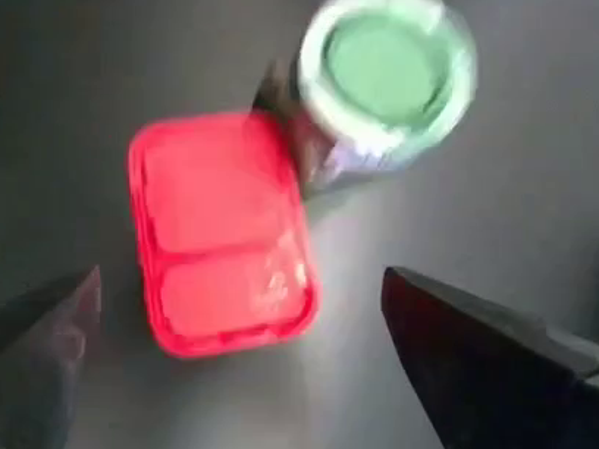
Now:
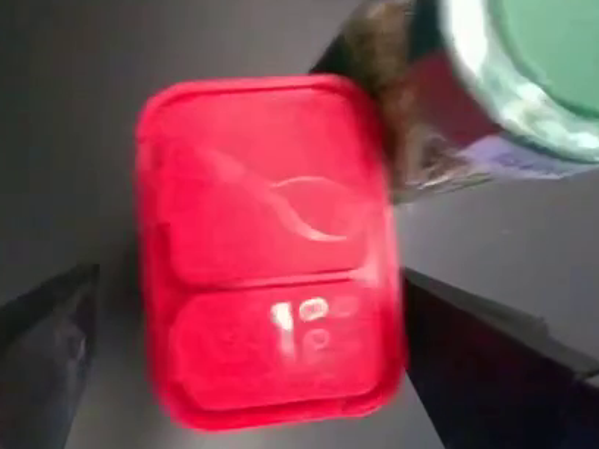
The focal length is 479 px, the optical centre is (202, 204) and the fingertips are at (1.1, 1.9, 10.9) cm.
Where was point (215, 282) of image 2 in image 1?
[186, 251]
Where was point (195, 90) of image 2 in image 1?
[161, 129]
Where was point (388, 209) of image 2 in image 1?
[298, 196]
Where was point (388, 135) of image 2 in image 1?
[293, 150]
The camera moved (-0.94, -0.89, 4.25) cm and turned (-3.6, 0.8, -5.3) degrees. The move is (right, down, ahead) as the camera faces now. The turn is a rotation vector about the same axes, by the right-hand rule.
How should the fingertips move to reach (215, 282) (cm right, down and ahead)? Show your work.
Match in image 1: (186, 251)
Lens distortion: small
With the camera's turn undone = (186, 251) rotated by (3.6, -0.8, 5.3) degrees = (177, 219)
Shift in y = 219 - 282 = -63 px
Pixels from centre = 219 - 204 = 15 px
Depth = (focal length · move down - pixels from centre · move ahead) / shift = (479 · (-0.89) - 15 · 4.25) / (-63) = (-426.31 - 63.75) / (-63) = -490.06 / (-63) = 7.8 cm
Right of the camera = (x - centre x) · depth / focal length = (215 - 202) · 7.8 / 479 = 0.2 cm
Down from the camera = (y - centre y) · depth / focal length = (282 - 204) · 7.8 / 479 = 1.3 cm
Offset = (right, down, depth) - fingertips = (0.2, 1.3, 7.8) - (1.1, 1.9, 10.9) = (-0.9, -0.6, -3.1) cm
If I closed now, would that point be between the fingertips? maybe
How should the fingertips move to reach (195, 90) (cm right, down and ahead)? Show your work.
Match in image 1: (161, 129)
Lens distortion: small
With the camera's turn undone = (161, 129) rotated by (3.6, -0.8, 5.3) degrees = (162, 94)
Shift in x = 162 - 195 = -33 px
Pixels from centre = 162 - 202 = -40 px
Depth = (focal length · move right - pixels from centre · move ahead) / shift = (479 · (-0.94) - (-40) · 4.25) / (-33) = (-450.26 - (-170)) / (-33) = -280.26 / (-33) = 8.5 cm
Right of the camera = (x - centre x) · depth / focal length = (195 - 202) · 8.5 / 479 = -0.1 cm
Down from the camera = (y - centre y) · depth / focal length = (90 - 204) · 8.5 / 479 = -2.0 cm
Offset = (right, down, depth) - fingertips = (-0.1, -2.0, 8.5) - (1.1, 1.9, 10.9) = (-1.2, -3.9, -2.4) cm
If I closed now, would that point be between the fingertips? no
